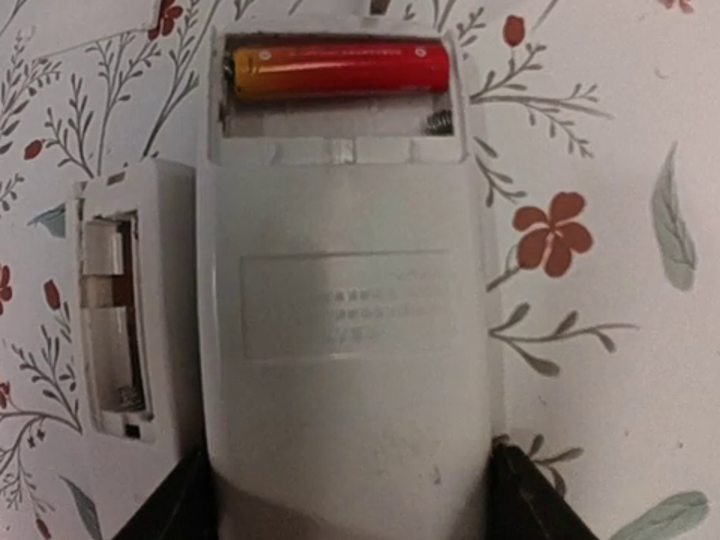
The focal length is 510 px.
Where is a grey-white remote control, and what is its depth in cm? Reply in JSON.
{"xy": [342, 356], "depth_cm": 8.4}
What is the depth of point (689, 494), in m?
0.087
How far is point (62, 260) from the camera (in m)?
0.137
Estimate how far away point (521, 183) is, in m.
0.107
